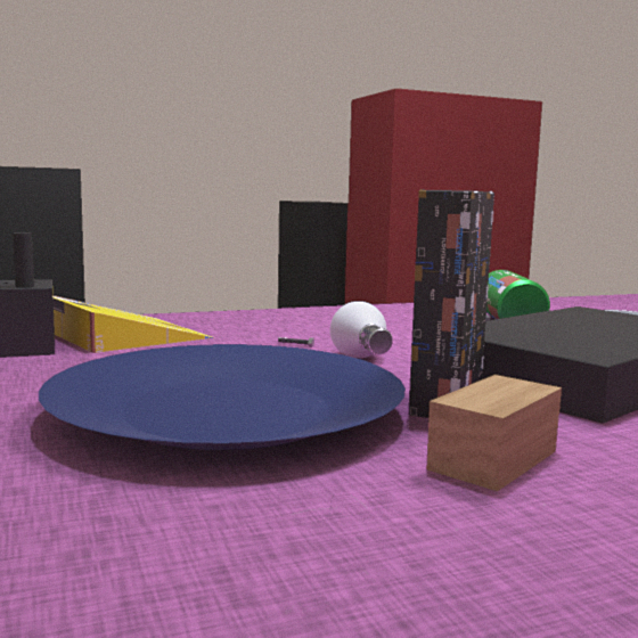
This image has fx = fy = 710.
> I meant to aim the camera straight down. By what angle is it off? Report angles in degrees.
approx. 80 deg
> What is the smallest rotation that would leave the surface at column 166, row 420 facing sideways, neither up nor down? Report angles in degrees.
approx. 90 deg
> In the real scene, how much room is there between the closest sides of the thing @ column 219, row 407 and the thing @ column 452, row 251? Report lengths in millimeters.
approx. 5 mm
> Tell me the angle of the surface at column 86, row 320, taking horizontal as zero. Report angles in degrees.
approx. 90 deg
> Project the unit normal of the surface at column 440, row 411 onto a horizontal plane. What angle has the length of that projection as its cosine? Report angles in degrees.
approx. 0 deg
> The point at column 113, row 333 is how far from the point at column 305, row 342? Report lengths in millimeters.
approx. 202 mm
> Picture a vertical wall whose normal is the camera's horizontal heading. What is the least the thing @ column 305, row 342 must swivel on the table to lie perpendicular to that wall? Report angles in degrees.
approx. 75 deg
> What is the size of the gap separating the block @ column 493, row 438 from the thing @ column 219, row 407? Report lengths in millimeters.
approx. 38 mm
